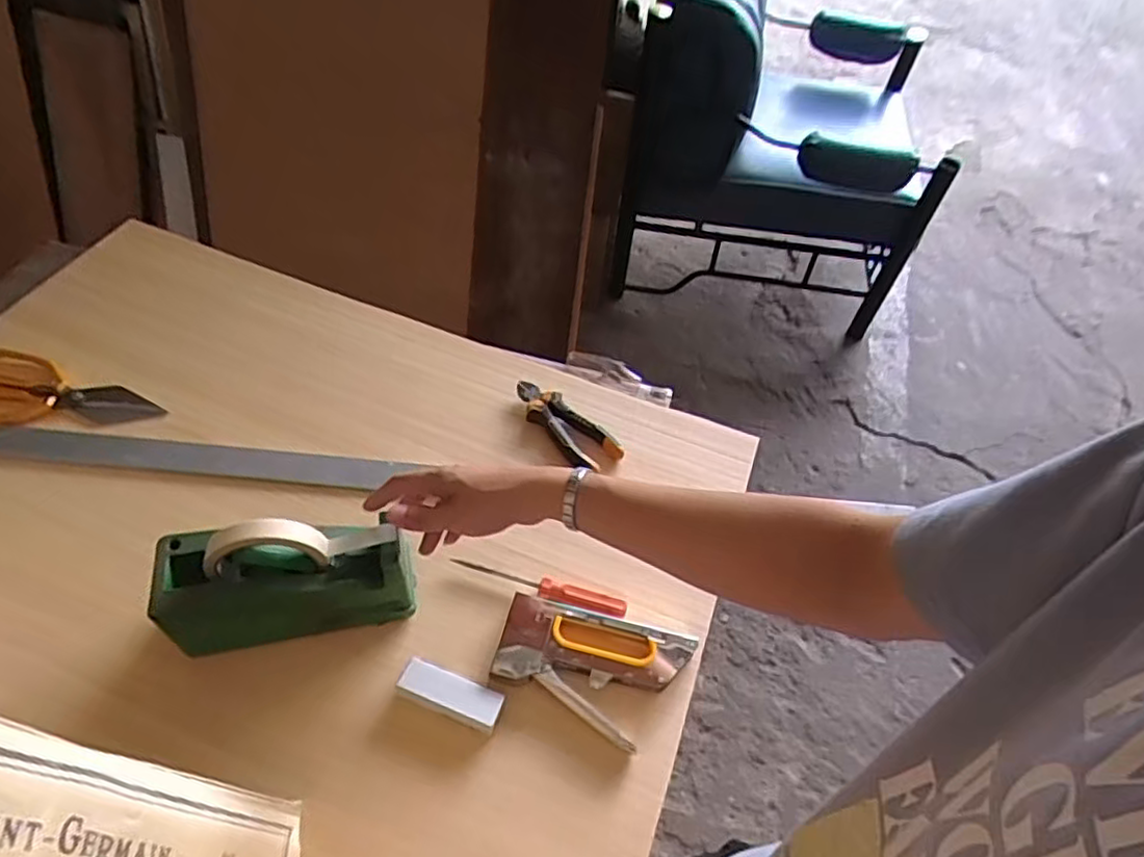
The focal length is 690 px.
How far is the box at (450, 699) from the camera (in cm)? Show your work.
Edges: (401, 673), (499, 716)
Physical size across the view ≈ 9.3 cm
Size in pixels = sqrt((499 - 401)^2 + (716 - 673)^2) = 107 px
Distance = focal length * physical size / size in pixels = 690 * 9.3 / 107 = 60.0 cm
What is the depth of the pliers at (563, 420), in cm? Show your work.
Edges: (517, 382), (618, 462)
Physical size across the view ≈ 15.1 cm
Size in pixels = sqrt((618 - 517)^2 + (462 - 382)^2) = 129 px
Distance = focal length * physical size / size in pixels = 690 * 15.1 / 129 = 80.8 cm
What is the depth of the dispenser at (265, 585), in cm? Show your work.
Edges: (149, 600), (415, 572)
Physical size across the view ≈ 23.6 cm
Size in pixels = sqrt((415 - 149)^2 + (600 - 572)^2) = 267 px
Distance = focal length * physical size / size in pixels = 690 * 23.6 / 267 = 61.0 cm
